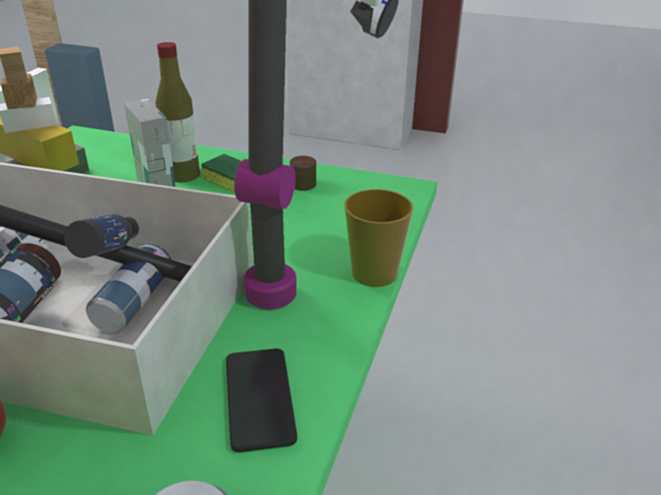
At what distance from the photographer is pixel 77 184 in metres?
0.903

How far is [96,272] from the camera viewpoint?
0.903 metres

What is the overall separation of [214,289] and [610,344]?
52.28 inches

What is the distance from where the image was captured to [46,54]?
6.282 feet

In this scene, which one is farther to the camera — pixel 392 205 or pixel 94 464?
pixel 392 205

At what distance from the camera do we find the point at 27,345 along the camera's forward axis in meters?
0.643

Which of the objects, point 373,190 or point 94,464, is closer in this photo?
point 94,464

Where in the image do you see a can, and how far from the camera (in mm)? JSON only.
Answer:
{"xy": [125, 293], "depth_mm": 788}

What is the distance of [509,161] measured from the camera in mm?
2662

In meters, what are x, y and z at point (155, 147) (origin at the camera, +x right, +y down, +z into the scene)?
(-0.263, -0.151, 0.975)

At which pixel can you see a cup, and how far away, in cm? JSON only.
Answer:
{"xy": [377, 238], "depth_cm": 83.1}

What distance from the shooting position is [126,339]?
789mm

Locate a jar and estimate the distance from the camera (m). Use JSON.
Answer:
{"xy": [26, 280], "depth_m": 0.756}

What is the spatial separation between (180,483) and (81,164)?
2.417 feet

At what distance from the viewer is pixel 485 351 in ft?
5.624

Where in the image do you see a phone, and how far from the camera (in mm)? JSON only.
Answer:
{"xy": [259, 401], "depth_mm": 701}

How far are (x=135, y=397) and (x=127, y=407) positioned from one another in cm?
2.1

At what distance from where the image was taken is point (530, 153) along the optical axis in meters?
2.723

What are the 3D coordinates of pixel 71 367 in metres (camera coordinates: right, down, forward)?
(-0.257, 0.119, 0.644)

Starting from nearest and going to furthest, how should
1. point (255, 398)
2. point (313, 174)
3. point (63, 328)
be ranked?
point (255, 398), point (63, 328), point (313, 174)

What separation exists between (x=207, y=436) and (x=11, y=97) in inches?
26.28
